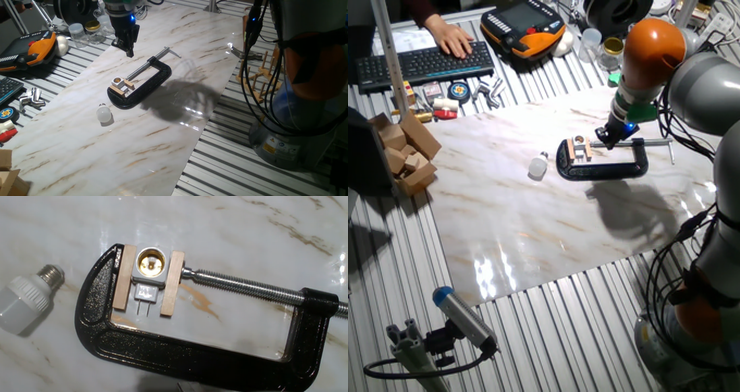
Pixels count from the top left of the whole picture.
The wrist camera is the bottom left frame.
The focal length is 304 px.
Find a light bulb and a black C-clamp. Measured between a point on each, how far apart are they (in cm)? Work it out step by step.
Light bulb: at (24, 297), depth ≈ 33.1 cm
Black C-clamp: at (187, 354), depth ≈ 36.3 cm
Difference across the image ≈ 19.3 cm
Depth difference = 36.3 − 33.1 = 3.2 cm
Straight-line distance = √(difference across the image² + depth difference²) = √(19.3² + 3.2²) = 19.6 cm
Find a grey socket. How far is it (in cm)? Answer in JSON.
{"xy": [151, 263], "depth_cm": 35.2}
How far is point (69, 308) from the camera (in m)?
0.378
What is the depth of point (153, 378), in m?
0.376
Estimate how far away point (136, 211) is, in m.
0.377
